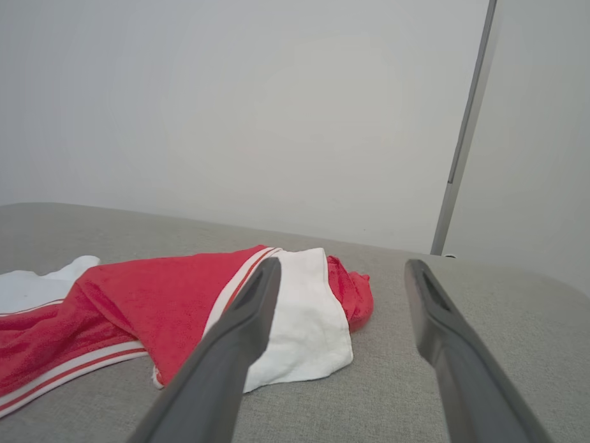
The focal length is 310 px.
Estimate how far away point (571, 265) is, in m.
0.803
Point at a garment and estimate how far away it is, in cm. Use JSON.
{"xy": [21, 343], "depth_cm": 22.3}
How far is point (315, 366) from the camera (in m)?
0.267
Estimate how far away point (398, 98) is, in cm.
67.1
